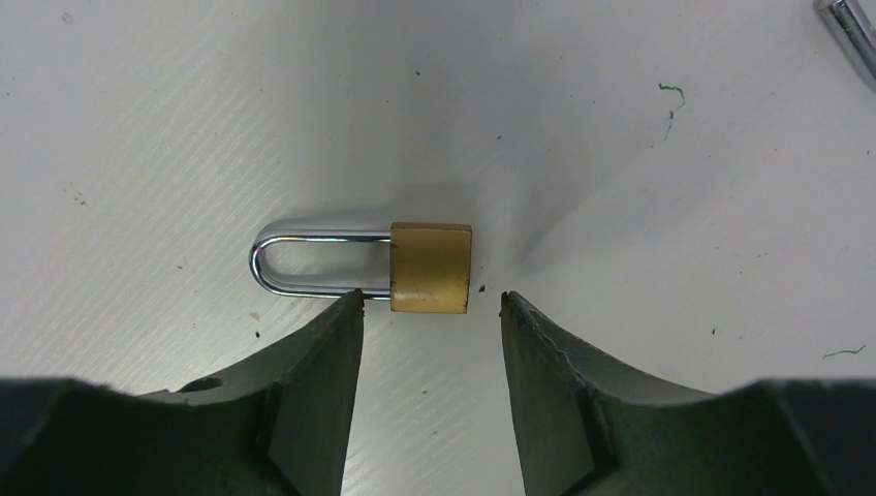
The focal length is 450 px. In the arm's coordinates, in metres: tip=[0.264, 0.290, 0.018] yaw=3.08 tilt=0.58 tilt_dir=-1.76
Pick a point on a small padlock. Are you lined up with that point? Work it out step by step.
Small padlock: pixel (430, 247)
Going straight down, the gripper lands at: (431, 299)
Gap right in the image ≈ 0.000 m
Gap up in the image ≈ 0.018 m
Image right, in the arm's axes = (cos(yaw), sin(yaw)) = (cos(3.08), sin(3.08)) = (-0.998, 0.062)
Image up, in the arm's axes = (-sin(yaw), cos(yaw)) = (-0.062, -0.998)
Move = gap right × image right + gap up × image up = 0.000 × (-0.998, 0.062) + 0.018 × (-0.062, -0.998) = (-0.001, -0.018) m
Target = tip + move = (0.264, 0.290) + (-0.001, -0.018) = (0.263, 0.272) m
Distance to move = √((-0.001)² + (-0.018)²) = 0.018 m
Lined up (within 0.02 m)? 0.018 < 0.02, so yes
